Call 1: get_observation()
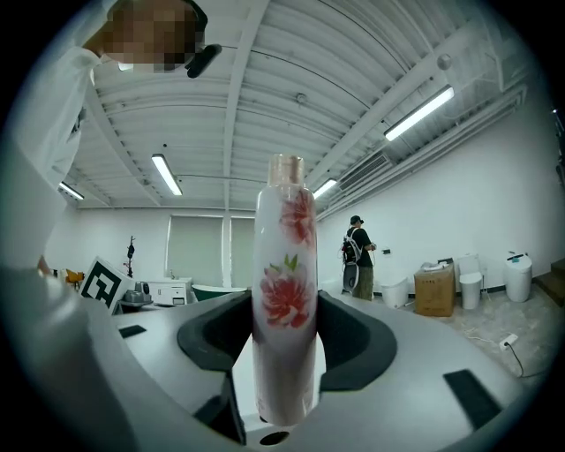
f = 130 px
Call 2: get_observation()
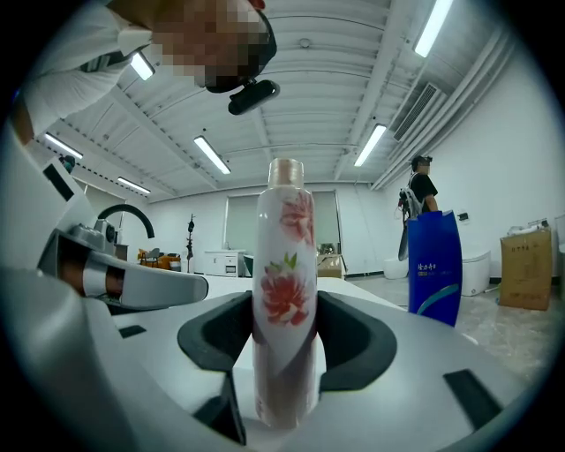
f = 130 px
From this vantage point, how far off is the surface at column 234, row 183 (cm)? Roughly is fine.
387 cm

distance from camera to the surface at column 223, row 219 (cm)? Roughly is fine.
390 cm

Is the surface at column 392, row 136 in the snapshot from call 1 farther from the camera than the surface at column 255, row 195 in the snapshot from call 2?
no

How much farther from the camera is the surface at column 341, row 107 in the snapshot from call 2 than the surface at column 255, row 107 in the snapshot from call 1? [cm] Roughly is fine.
31 cm

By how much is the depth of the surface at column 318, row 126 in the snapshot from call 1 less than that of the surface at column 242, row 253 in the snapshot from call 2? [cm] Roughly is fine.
179 cm

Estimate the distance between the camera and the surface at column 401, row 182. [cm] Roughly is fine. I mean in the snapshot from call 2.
273 cm

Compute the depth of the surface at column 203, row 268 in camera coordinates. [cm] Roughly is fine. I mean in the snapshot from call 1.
324 cm

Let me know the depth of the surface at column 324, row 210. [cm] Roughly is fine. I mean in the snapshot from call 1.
410 cm

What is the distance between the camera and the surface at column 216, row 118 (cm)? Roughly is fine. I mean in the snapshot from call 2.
180 cm

